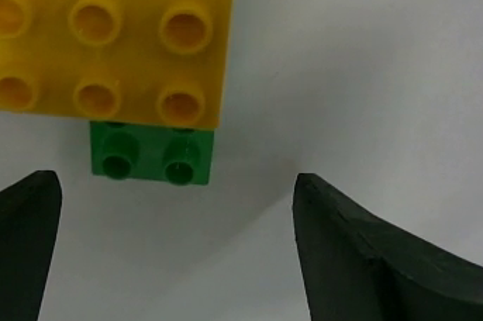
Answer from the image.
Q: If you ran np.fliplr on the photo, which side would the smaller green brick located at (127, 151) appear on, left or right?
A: right
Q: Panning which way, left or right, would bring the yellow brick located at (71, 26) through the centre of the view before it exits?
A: left
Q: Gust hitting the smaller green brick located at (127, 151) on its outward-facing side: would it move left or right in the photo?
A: right
